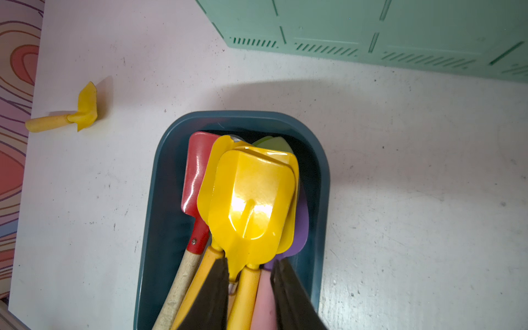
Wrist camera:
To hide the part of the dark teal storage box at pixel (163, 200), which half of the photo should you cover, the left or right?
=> Left
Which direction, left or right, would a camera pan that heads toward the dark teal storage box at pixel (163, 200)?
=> Left
